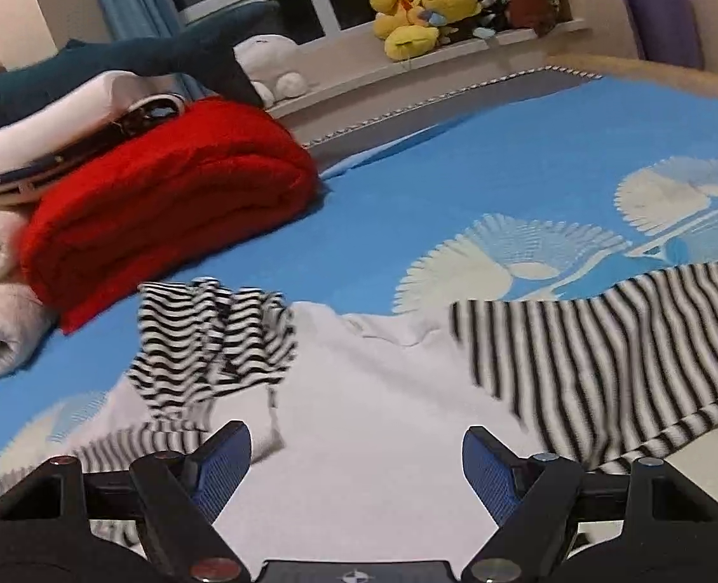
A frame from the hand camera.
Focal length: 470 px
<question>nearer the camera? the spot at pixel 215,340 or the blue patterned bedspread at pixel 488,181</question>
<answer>The spot at pixel 215,340</answer>
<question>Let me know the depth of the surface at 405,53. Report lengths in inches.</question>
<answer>47.5 inches</answer>
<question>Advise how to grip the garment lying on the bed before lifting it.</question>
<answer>Pinch the fabric gently at the shoulders.</answer>
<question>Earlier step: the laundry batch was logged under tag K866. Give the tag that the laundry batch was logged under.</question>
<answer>K866</answer>
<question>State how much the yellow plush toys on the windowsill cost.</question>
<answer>Can't tell from the photo.</answer>
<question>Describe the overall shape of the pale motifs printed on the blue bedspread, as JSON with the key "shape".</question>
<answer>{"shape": "fan-like"}</answer>
